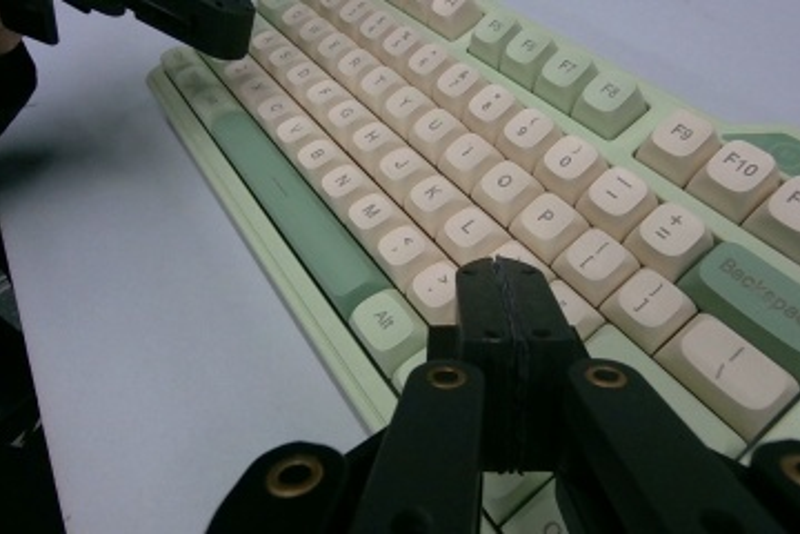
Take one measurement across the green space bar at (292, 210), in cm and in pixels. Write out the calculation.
Real size ≈ 1.8 cm
Opposite edges: (275, 224), (316, 193)
Size in the image = √((316 - 275)² + (224 - 193)²) = 51 px
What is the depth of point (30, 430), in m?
0.312
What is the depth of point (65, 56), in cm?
31.4
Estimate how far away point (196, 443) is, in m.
0.158
